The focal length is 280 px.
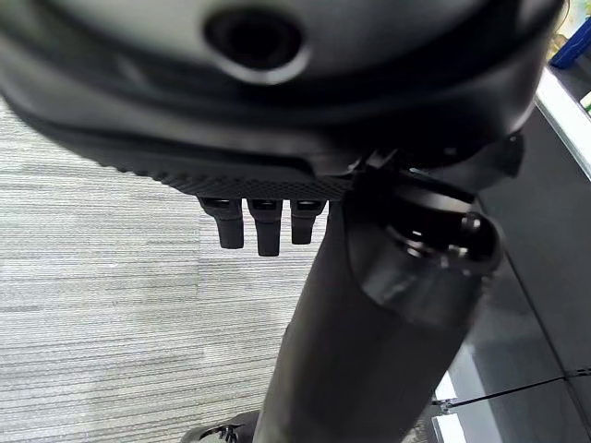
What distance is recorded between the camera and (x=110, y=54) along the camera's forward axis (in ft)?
0.140

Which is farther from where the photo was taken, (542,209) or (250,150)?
(542,209)

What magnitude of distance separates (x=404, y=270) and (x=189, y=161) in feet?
0.172

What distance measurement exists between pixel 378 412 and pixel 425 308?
36 mm

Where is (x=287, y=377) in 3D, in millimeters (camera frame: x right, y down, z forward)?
(-7, 47, 90)

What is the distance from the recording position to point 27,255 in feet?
1.892

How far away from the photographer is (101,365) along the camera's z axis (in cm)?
53.7

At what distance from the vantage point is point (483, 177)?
65mm

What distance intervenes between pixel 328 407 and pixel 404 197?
63 mm

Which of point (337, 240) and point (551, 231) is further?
point (551, 231)

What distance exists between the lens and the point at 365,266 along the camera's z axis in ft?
0.213

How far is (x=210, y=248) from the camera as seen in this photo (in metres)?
0.677

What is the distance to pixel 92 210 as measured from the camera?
0.647 metres

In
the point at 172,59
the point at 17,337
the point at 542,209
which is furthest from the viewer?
the point at 542,209

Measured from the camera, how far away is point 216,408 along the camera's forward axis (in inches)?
21.93

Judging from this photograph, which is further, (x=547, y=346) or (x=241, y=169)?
(x=547, y=346)

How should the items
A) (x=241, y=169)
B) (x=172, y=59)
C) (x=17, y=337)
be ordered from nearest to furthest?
(x=172, y=59), (x=241, y=169), (x=17, y=337)

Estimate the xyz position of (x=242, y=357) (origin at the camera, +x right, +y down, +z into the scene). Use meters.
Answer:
(-0.143, 0.270, 0.603)

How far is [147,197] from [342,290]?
2.458 ft

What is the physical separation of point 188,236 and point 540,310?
842mm

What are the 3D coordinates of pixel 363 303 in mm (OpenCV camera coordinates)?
(13, 17, 67)

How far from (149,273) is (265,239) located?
0.571m

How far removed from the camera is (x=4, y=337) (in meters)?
0.511
